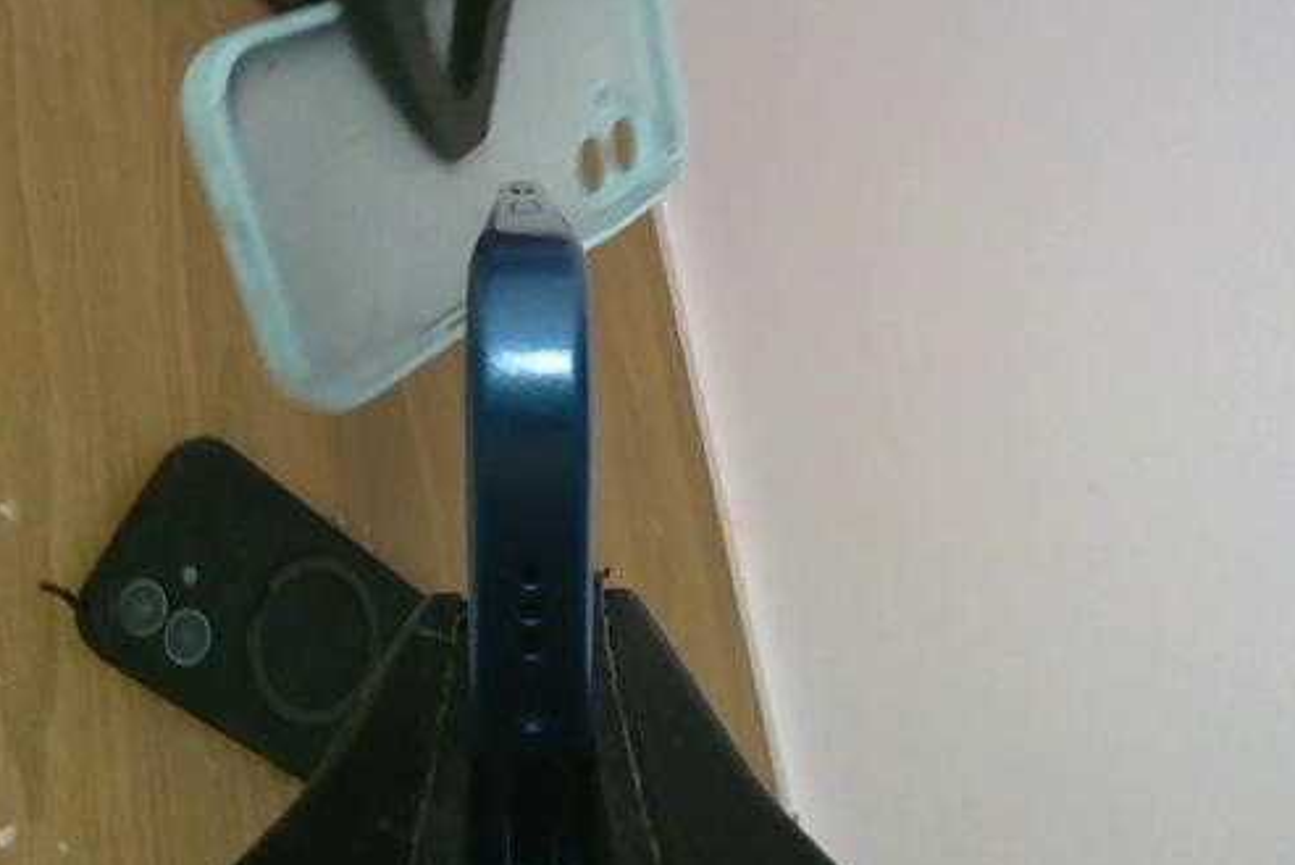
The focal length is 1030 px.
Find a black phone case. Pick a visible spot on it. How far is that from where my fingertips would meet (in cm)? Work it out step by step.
Where the fingertips would meet: pixel (529, 647), depth ≈ 9.6 cm
Black phone case: pixel (300, 611), depth ≈ 34.4 cm
Ahead = object depth - fingertip depth = 34.4 - 9.6 = 24.8 cm
Right of the fingertips ≈ -7.6 cm
Down from the fingertips ≈ 7.4 cm
Distance = √(ahead² + right² + down²) = √(24.8² + (-7.6)² + 7.4²) = 27.0 cm
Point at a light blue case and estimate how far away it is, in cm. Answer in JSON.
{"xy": [348, 224], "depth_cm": 21.0}
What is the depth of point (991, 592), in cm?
49.7
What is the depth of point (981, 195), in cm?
49.7
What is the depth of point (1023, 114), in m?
0.483
